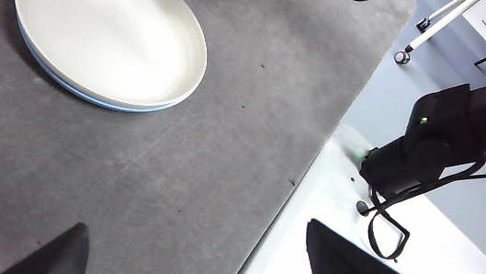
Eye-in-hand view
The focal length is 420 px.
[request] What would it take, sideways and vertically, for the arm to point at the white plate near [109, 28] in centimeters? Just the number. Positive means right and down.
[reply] (-9.8, -1.9)
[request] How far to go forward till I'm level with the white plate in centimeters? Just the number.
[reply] 36.0
